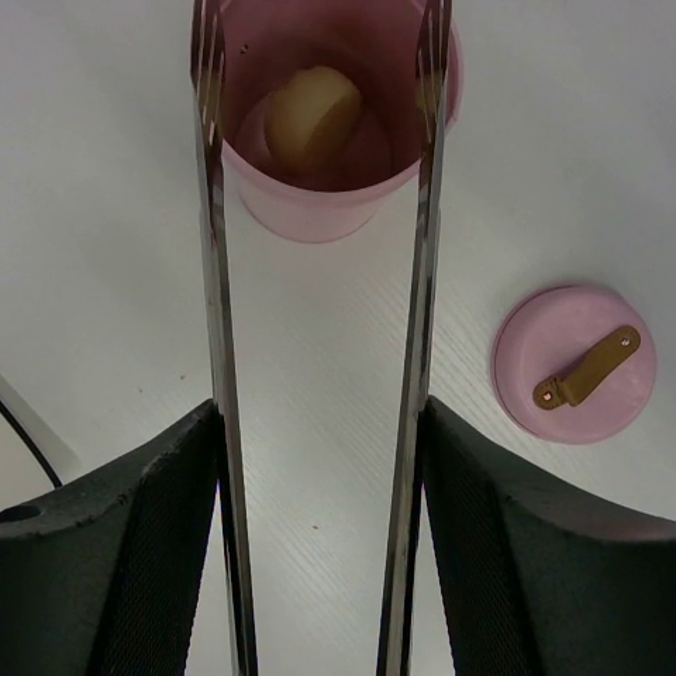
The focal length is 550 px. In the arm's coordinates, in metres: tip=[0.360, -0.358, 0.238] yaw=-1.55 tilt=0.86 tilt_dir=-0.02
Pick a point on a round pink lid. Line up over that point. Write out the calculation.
Round pink lid: at (547, 338)
Spot straight below the gripper: (303, 362)
Error right in the picture ~ 0.158 m
Error up in the picture ~ 0.016 m
Picture right, in the arm's axes = (cos(yaw), sin(yaw)) = (cos(-1.55), sin(-1.55)) = (0.021, -1.000)
Picture up, in the arm's axes = (-sin(yaw), cos(yaw)) = (1.000, 0.021)
Move = error right * picture right + error up * picture up = 0.158 * (0.021, -1.000) + 0.016 * (1.000, 0.021) = (0.019, -0.158) m
Goal = tip + move = (0.360, -0.358) + (0.019, -0.158) = (0.379, -0.516) m
Length of the move = sqrt(0.019**2 + (-0.158)**2) = 0.159 m
Lined up already (within 0.02 m)? 0.159 >= 0.02, so no
